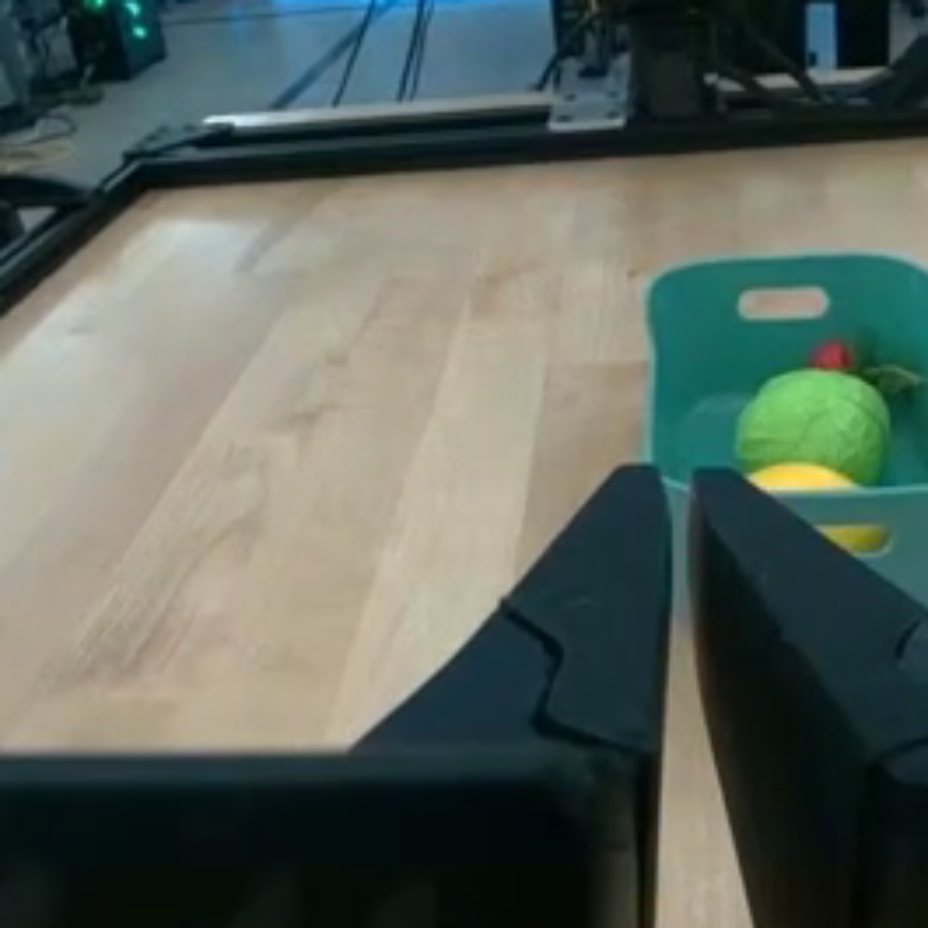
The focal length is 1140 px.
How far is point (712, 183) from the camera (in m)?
0.682
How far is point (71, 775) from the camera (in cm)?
3.5
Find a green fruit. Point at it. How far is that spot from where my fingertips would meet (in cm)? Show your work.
Where the fingertips would meet: at (685, 528), depth ≈ 11.0 cm
Green fruit: at (817, 418), depth ≈ 36.7 cm
Forward = object depth − fingertip depth = 36.7 − 11.0 = 25.7 cm
Right of the fingertips ≈ 6.7 cm
Down from the fingertips ≈ 0.9 cm
Distance = √(forward² + right² + down²) = √(25.7² + 6.7² + 0.9²) = 26.6 cm
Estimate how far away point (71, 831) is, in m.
0.036
